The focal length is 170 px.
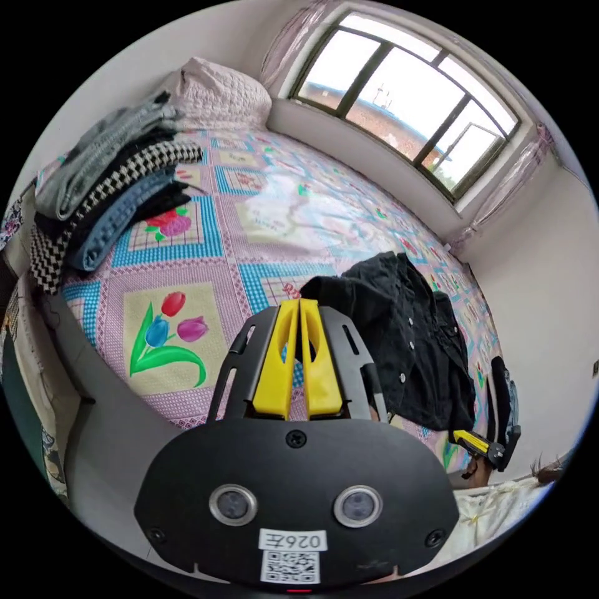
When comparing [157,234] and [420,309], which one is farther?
[420,309]

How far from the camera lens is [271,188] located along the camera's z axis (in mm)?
532

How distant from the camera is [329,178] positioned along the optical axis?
0.857 m

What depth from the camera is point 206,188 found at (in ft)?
1.346

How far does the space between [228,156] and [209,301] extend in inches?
29.38

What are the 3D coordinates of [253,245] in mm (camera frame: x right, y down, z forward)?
(-108, -130, 366)

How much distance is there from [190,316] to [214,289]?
2.50 inches

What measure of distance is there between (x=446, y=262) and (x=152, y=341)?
1.707m

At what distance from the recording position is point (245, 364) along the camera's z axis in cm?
7.7

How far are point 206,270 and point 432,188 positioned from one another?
6.616ft

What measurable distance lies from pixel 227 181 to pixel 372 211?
730mm

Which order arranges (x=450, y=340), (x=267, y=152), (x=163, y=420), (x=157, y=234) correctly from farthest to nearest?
(x=267, y=152) > (x=450, y=340) > (x=157, y=234) > (x=163, y=420)

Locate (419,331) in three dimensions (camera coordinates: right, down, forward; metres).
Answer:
(0.348, 0.078, 0.450)

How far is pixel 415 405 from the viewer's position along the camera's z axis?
0.321 metres

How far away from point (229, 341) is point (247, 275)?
13.3 centimetres

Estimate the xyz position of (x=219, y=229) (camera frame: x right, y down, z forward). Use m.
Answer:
(-0.189, -0.170, 0.350)

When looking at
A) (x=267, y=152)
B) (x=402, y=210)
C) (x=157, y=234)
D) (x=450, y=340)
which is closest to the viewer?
(x=157, y=234)

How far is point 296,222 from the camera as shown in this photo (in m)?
0.475

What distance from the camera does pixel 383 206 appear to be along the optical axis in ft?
3.289

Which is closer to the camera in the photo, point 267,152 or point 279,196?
point 279,196

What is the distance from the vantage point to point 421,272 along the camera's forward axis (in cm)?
70.7

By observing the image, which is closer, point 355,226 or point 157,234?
point 157,234

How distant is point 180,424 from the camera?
17.0 cm
